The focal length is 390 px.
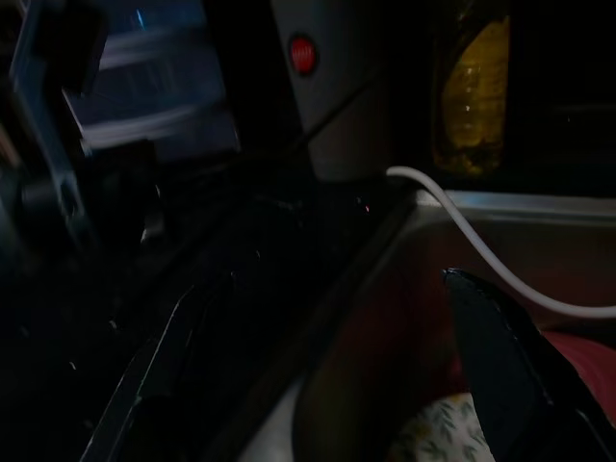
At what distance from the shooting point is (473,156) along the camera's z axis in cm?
44.4

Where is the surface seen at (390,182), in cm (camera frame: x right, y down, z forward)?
(9.9, -5.1, 46.4)

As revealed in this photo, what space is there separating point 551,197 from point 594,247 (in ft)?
0.201

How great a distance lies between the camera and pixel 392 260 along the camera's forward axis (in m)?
0.390

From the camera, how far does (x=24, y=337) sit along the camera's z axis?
30.5cm

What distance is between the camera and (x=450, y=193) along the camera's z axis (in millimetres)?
440

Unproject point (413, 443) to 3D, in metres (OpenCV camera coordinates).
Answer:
(0.098, 0.205, 0.355)

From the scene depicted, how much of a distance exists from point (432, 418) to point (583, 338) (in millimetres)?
181

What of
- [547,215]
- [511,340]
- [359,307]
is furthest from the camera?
[547,215]

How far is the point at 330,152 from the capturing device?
0.467 meters

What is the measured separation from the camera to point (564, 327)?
0.405 meters

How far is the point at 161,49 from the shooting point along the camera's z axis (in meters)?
0.516

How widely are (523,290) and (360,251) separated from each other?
0.561ft

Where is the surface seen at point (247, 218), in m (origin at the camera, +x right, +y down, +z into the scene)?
(-0.070, -0.007, 0.444)

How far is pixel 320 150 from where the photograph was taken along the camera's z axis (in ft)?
1.565

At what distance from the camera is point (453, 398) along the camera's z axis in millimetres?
362

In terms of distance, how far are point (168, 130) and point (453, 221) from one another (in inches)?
15.99

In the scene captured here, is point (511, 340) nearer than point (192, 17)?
Yes

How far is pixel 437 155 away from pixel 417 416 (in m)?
0.294

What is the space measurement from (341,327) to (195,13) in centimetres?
48.8

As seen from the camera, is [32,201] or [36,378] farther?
[36,378]

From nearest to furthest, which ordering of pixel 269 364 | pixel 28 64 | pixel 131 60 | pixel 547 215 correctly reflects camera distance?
pixel 28 64 < pixel 269 364 < pixel 547 215 < pixel 131 60
